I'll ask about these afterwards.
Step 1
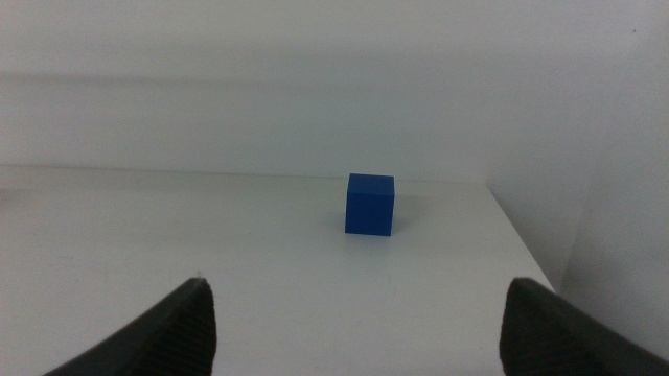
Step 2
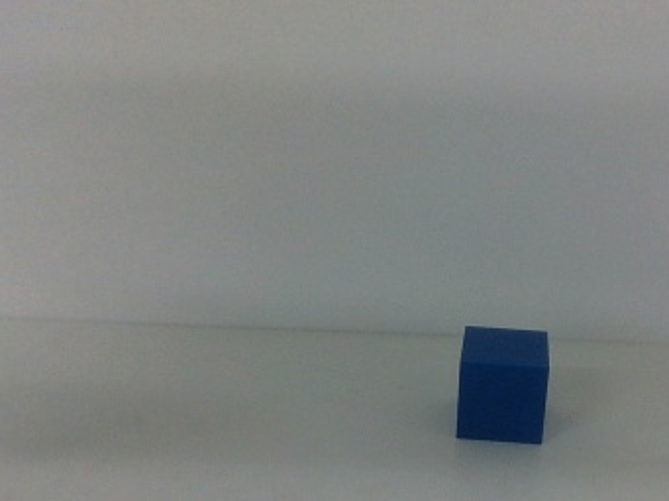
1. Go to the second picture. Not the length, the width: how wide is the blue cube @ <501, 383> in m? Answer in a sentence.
The width of the blue cube @ <501, 383> is 0.049 meters.
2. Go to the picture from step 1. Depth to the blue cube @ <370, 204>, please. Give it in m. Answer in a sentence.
From the lens, the blue cube @ <370, 204> is about 0.498 meters away.
